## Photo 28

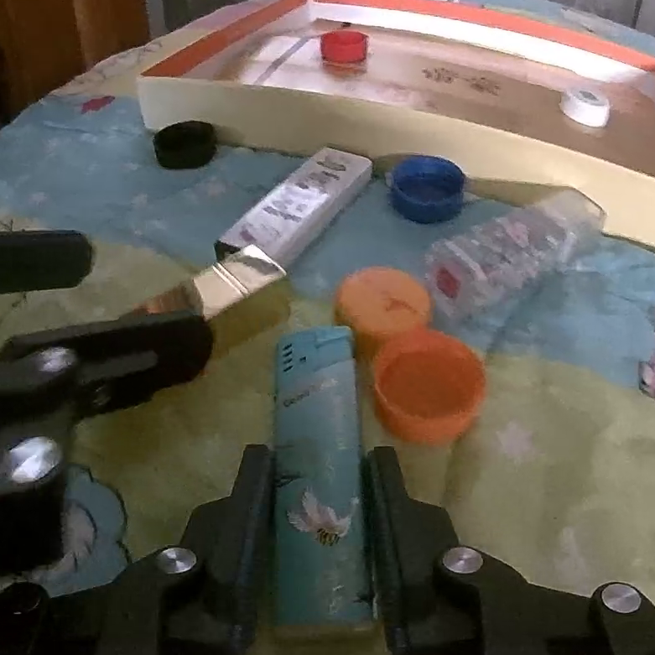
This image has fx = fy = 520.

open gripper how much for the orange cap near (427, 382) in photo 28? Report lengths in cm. About 3.2 cm.
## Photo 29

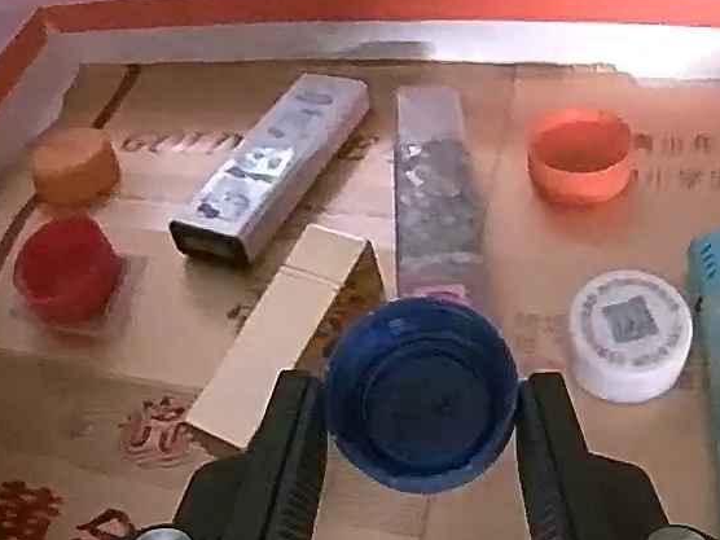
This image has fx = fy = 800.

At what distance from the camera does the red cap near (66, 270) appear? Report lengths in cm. About 20.5 cm.
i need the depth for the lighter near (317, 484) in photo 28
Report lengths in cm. About 11.4 cm.
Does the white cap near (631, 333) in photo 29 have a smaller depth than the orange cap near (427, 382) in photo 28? No.
